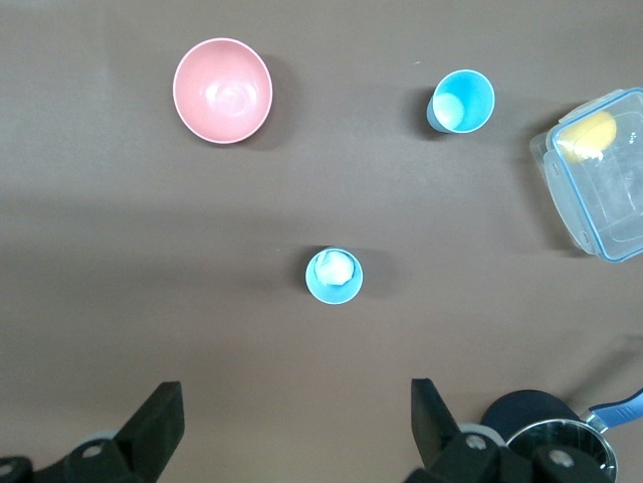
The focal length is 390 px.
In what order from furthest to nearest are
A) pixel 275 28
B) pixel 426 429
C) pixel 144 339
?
pixel 144 339
pixel 275 28
pixel 426 429

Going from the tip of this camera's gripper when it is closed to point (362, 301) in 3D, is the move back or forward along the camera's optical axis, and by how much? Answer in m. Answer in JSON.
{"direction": "forward", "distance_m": 0.451}

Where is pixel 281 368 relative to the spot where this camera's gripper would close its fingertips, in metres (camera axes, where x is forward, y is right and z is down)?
(0.474, -0.058, 0.147)

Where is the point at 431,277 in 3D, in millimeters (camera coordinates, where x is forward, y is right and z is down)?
(604, 167, 53)

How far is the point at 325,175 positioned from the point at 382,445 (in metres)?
0.459

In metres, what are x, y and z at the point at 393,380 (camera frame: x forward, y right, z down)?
(0.635, 0.114, 0.225)

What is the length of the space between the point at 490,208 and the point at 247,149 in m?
0.376

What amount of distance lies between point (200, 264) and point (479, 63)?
51.1cm

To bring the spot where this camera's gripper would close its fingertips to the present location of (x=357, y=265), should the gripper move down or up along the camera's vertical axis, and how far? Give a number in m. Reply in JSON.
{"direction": "up", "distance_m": 0.028}

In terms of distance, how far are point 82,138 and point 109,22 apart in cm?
17.2

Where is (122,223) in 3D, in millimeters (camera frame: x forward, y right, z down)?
(607, -317, -30)

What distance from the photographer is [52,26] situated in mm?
563

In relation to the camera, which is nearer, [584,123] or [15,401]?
[584,123]

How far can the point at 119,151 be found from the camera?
0.589m

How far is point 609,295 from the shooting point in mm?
598

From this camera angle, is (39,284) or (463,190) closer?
(463,190)

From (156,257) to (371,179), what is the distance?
358mm

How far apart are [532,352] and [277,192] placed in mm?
478

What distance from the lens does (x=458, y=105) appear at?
0.555 metres

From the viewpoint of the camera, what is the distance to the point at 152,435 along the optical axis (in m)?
0.123

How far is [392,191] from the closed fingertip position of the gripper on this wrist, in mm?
458

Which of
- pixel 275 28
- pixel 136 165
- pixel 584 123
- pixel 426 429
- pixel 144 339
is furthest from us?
pixel 144 339

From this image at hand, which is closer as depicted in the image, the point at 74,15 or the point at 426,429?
the point at 426,429

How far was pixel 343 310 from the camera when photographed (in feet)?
2.029

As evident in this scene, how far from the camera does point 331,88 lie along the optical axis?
0.563 meters

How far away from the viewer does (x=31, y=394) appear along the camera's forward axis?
26.06 inches

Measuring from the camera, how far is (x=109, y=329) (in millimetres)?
637
